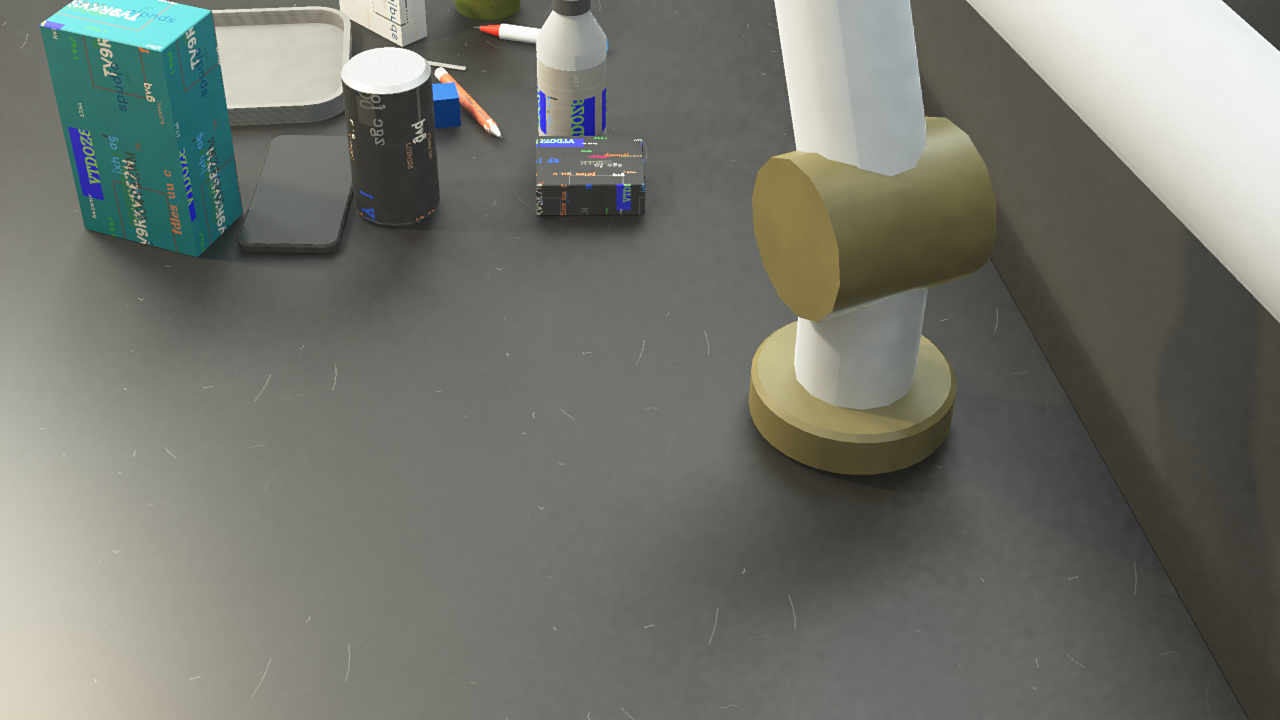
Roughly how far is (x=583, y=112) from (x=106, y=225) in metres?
0.38

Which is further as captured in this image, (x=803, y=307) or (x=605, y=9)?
(x=605, y=9)

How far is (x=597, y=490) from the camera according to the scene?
109.9cm

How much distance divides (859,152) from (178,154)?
1.668ft

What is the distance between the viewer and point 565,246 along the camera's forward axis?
51.55 inches

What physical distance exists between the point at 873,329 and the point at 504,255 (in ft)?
1.12

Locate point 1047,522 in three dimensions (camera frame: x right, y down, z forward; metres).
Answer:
(0.255, 0.102, 1.082)

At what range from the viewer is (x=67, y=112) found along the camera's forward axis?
125.0 centimetres

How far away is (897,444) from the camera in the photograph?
1097 mm

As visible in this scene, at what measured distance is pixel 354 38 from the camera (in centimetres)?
156.0

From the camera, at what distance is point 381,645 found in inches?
39.14

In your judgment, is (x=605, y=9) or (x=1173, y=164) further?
(x=605, y=9)

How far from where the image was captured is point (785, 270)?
1068mm

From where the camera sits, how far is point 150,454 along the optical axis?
1.12m

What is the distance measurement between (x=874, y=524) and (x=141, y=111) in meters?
0.59

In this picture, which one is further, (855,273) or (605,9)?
(605,9)

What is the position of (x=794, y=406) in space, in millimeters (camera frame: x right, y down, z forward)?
(99, 30, 1112)

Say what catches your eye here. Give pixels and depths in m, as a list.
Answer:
- bottle (571,72): 1.360 m
- cube (446,105): 1.429 m
